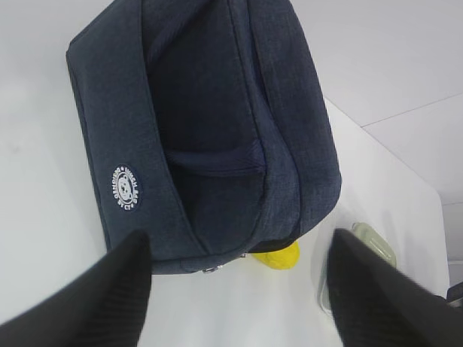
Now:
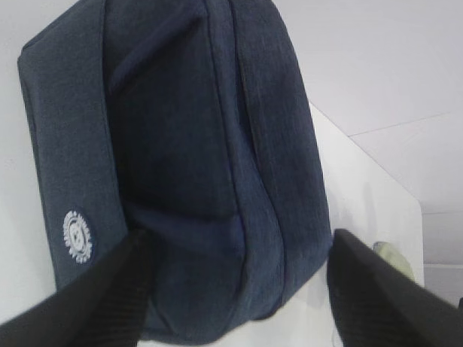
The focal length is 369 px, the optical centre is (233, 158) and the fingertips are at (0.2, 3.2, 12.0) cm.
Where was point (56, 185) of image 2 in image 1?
[105, 149]
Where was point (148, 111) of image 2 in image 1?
[181, 75]
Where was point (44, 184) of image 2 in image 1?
[92, 152]
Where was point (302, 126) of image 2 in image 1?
[310, 85]
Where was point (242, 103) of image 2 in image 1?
[257, 68]
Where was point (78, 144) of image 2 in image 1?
[123, 109]
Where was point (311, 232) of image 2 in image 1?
[322, 175]
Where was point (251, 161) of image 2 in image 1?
[267, 110]
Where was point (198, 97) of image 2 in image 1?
[221, 54]
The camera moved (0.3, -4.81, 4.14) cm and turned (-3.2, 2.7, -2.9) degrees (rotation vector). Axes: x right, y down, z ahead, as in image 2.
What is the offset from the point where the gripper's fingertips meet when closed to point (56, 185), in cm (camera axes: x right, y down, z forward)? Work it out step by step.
Match in image 1: (105, 149)
Lens distortion: small
Corrected for the turn = (105, 149) rotated by (3.2, -2.7, 2.9) degrees = (86, 121)
Shift in y = 121 - 185 = -64 px
Pixels from centre = 121 - 158 = -37 px
Depth = (focal length × move down - pixels from centre × move ahead) / shift = (369 × (-4.81) - (-37) × 4.14) / (-64) = (-1774.89 - (-153.18)) / (-64) = -1621.71 / (-64) = 25.3 cm
Right of the camera = (x - centre x) × depth / focal length = (56 - 233) × 25.3 / 369 = -12.1 cm
Down from the camera = (y - centre y) × depth / focal length = (185 - 158) × 25.3 / 369 = 1.9 cm
Offset = (right, down, depth) - fingertips = (-12.1, 1.9, 25.3) - (0.2, 3.2, 12.0) = (-12.3, -1.3, 13.3) cm
Would closing now pinch that exact spot? no
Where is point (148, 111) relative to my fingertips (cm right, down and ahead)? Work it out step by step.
Match in image 1: (181, 75)
Lens distortion: small
Corrected for the turn = (181, 75) rotated by (3.2, -2.7, 2.9) degrees = (167, 49)
Shift in y = 49 - 111 = -62 px
Pixels from centre = 49 - 158 = -109 px
Depth = (focal length × move down - pixels from centre × move ahead) / shift = (369 × (-4.81) - (-109) × 4.14) / (-62) = (-1774.89 - (-451.26)) / (-62) = -1323.63 / (-62) = 21.3 cm
Right of the camera = (x - centre x) × depth / focal length = (148 - 233) × 21.3 / 369 = -4.9 cm
Down from the camera = (y - centre y) × depth / focal length = (111 - 158) × 21.3 / 369 = -2.7 cm
Offset = (right, down, depth) - fingertips = (-4.9, -2.7, 21.3) - (0.2, 3.2, 12.0) = (-5.1, -5.9, 9.3) cm
Would closing now pinch that exact spot? no
